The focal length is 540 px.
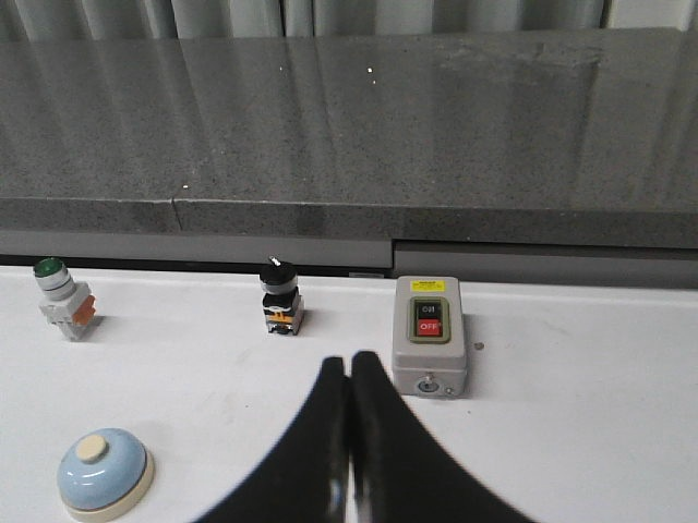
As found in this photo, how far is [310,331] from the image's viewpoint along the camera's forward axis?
51.6cm

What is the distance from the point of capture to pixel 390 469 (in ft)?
0.234

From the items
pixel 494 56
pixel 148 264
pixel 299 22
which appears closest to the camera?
pixel 148 264

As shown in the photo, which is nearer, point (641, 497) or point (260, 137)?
point (641, 497)

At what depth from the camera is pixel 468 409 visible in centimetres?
43.3

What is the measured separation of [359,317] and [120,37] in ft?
3.007

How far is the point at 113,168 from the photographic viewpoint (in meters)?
0.609

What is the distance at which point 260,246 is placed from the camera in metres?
0.581

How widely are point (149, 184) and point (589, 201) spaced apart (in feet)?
1.442

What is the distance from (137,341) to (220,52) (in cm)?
62.6

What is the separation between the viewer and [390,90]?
0.768 metres

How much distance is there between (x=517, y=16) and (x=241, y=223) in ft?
2.479

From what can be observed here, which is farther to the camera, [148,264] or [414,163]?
[148,264]

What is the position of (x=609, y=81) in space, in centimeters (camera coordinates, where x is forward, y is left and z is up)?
(75.1, -36.6, 23.3)

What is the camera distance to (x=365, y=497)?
7.3 cm

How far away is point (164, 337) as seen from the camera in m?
0.521

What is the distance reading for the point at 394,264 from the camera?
1.887 ft

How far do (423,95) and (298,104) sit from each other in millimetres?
174

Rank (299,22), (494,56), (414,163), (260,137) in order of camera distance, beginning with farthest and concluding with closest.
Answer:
(299,22) → (494,56) → (260,137) → (414,163)

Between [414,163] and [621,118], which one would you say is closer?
[414,163]

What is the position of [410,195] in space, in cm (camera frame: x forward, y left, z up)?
(52.6, -6.4, 5.2)

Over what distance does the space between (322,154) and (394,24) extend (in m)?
0.568

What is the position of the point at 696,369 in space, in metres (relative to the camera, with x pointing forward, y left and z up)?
(0.453, -0.293, -0.101)
